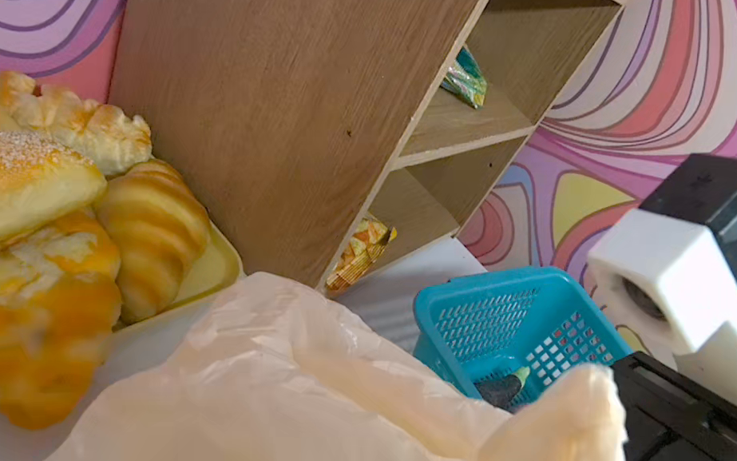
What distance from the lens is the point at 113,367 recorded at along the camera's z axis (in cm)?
37.1

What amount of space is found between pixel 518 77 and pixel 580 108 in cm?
9.6

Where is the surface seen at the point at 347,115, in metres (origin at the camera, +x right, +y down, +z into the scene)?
(-0.011, -0.072, 0.395)

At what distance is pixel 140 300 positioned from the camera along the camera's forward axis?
395 mm

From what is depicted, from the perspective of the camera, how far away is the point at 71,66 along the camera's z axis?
51.2cm

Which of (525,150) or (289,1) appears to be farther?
(525,150)

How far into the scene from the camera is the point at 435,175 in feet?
2.365

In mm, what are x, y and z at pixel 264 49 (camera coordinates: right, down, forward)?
(-71, -119, 427)

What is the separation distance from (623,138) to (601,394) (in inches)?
23.82

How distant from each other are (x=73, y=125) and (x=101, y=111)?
0.99 inches

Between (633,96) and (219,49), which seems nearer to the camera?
(219,49)

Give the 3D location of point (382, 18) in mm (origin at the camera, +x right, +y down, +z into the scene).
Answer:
(13, -122, 365)

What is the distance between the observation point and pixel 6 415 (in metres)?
0.301

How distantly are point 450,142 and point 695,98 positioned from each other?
0.324 metres

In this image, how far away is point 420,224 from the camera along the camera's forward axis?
667 millimetres

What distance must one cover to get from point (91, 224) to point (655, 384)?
0.374 m

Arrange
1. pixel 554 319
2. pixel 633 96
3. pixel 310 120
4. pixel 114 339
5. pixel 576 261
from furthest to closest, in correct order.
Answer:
pixel 576 261 → pixel 633 96 → pixel 554 319 → pixel 310 120 → pixel 114 339

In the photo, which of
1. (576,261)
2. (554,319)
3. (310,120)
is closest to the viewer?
(310,120)

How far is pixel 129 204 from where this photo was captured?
424mm

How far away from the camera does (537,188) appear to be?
71.2 centimetres

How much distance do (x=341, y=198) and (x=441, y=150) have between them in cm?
9.8

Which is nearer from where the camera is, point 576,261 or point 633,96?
point 633,96

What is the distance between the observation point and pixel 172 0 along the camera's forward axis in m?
0.471
